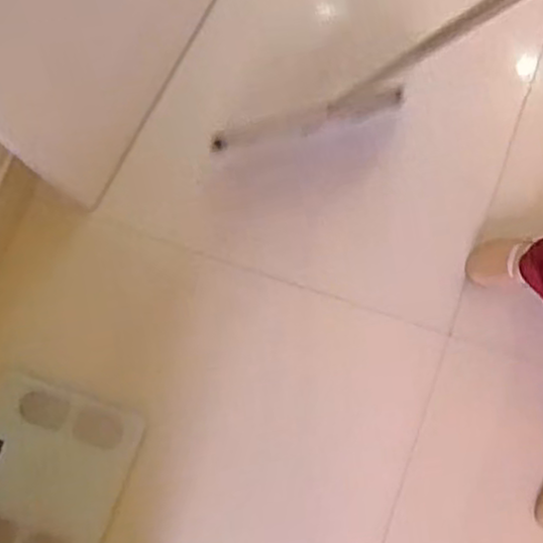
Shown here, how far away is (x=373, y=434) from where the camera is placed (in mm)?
1280

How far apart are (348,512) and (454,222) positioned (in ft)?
1.726

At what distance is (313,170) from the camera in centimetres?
133.1

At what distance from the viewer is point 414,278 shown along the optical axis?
1.309 m

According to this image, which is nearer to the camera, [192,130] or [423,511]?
[423,511]

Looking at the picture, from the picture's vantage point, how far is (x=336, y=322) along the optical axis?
1.318 meters

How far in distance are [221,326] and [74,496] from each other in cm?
36.4

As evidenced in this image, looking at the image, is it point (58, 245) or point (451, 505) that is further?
point (58, 245)

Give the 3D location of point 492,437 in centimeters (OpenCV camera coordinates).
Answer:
(37.1, 28.1, 123.5)

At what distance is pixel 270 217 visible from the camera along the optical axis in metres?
1.343

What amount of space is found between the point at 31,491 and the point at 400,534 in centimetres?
60.4

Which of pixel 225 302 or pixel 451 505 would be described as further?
pixel 225 302

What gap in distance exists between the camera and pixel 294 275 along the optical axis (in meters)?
1.335

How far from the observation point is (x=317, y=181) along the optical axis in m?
1.332

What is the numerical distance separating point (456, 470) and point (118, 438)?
571mm

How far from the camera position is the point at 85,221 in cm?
136.8

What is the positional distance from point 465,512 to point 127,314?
0.662 m

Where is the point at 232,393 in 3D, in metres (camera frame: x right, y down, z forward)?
(-0.065, 0.211, 1.327)

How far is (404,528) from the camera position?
122.7 centimetres

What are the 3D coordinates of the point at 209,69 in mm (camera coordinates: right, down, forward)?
(-107, -363, 1429)

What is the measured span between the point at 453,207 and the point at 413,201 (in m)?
0.071
